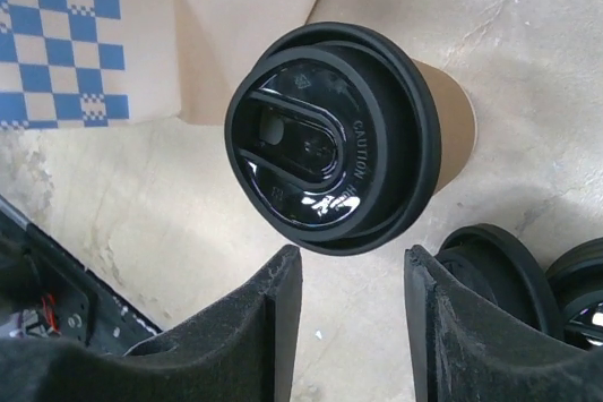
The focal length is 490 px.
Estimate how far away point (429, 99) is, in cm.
16.5
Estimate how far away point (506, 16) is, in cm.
23.2
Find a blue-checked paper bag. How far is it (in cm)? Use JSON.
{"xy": [50, 25], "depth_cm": 19.9}
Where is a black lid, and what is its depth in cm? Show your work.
Position in the image: (333, 138)
Edges: (266, 53), (408, 224)
Apparent size = sqrt((408 - 266)**2 + (224 - 53)**2) = 222 px
True size ~ 7.9 cm
Depth = focal length * true size / apparent size = 490 * 7.9 / 222 = 17.4 cm
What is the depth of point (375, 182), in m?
0.165
